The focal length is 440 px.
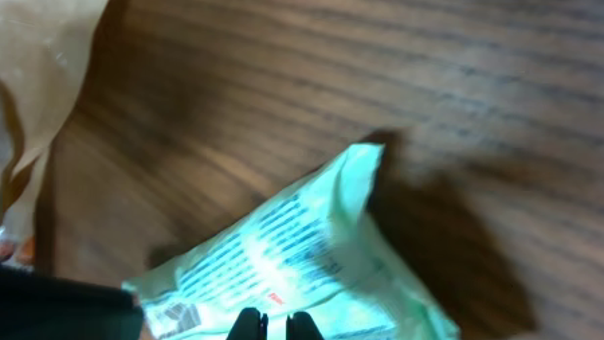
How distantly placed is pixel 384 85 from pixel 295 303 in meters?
0.067

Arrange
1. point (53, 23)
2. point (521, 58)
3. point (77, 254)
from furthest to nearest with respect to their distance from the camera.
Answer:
point (77, 254) → point (53, 23) → point (521, 58)

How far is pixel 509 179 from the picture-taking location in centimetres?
11.4

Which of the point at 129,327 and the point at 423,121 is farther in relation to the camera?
the point at 129,327

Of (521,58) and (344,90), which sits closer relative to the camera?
(521,58)

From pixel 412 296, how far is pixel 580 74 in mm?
67

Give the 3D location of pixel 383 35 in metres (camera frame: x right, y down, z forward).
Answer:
(0.022, -0.037, 0.120)

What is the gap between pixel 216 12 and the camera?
5.62 inches

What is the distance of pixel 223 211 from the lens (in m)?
0.159

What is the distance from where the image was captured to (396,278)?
0.117 metres

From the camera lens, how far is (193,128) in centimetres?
15.7

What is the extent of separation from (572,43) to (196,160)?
120 millimetres

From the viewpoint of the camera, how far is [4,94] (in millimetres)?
161

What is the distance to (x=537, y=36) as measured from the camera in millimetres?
105

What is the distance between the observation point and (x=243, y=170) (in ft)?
0.496

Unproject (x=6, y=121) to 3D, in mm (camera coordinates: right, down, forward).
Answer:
(-115, -19, 165)

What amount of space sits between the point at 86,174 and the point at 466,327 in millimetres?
164

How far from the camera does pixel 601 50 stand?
0.326ft

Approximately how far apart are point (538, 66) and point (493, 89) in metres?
0.011

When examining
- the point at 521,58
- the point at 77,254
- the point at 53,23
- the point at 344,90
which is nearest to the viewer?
the point at 521,58

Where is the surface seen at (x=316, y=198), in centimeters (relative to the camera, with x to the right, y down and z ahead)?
(0.4, 0.8, 11.7)

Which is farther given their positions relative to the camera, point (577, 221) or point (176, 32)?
point (176, 32)

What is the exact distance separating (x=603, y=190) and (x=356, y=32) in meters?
0.074
